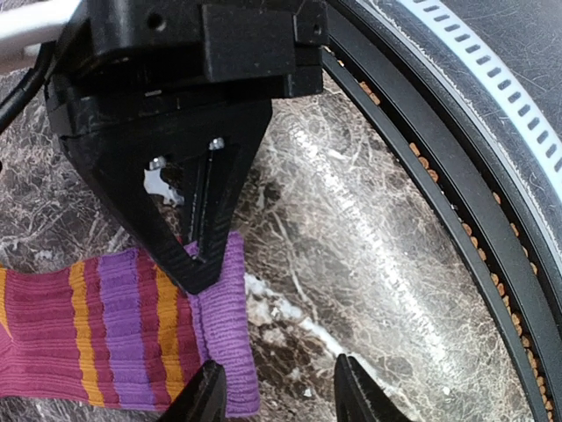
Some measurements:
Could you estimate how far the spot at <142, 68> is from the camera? ~0.063 m
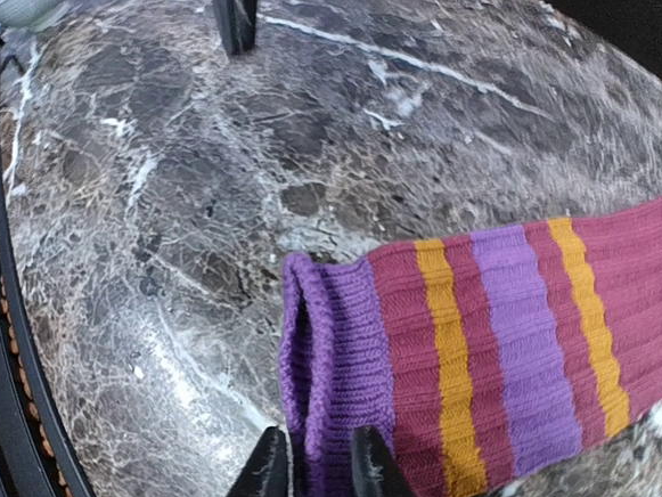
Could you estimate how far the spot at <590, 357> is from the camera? ~0.101 m
